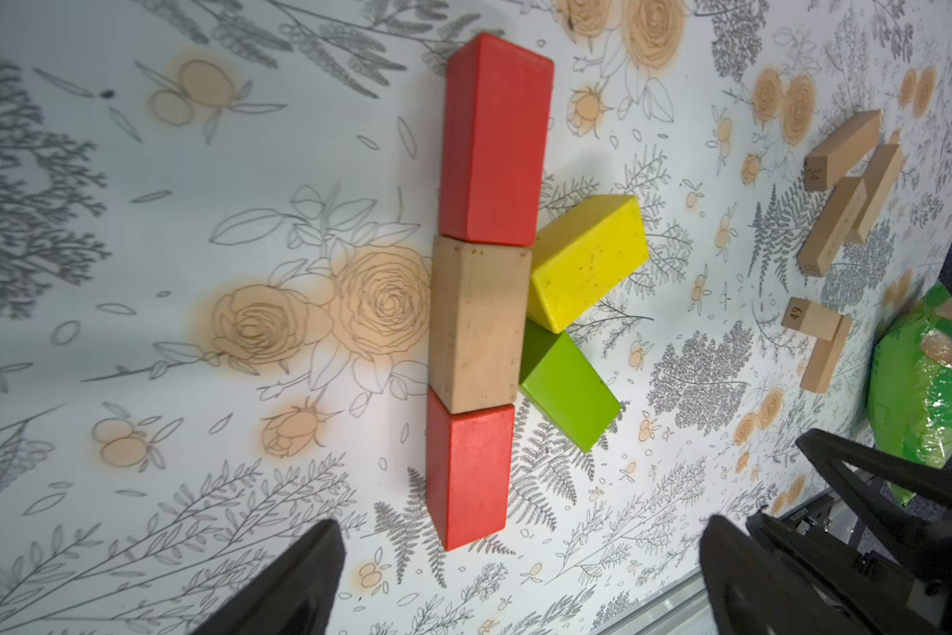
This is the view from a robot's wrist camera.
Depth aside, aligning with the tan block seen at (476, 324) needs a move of 0.6 inches left and 1.1 inches up.
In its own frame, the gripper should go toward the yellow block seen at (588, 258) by 1.2 inches right and 1.7 inches up.
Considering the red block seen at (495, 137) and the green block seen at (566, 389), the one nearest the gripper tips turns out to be the green block.
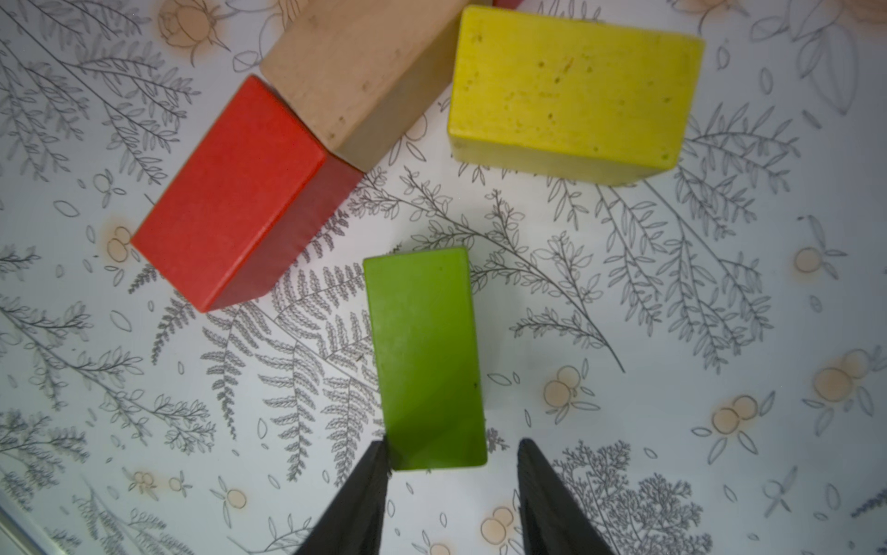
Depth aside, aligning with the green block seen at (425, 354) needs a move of 0.3 inches left and 1.2 inches up.
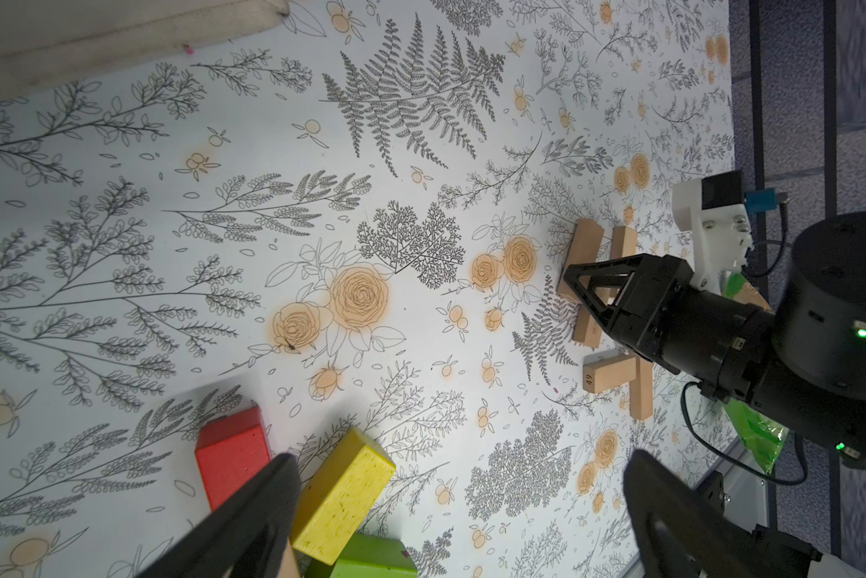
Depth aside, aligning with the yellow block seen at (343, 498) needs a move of 2.6 inches left and 4.3 inches down.
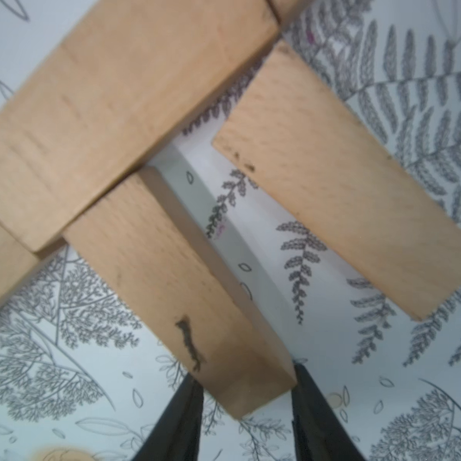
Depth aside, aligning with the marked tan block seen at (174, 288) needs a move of 0.8 inches left and 1.7 inches up.
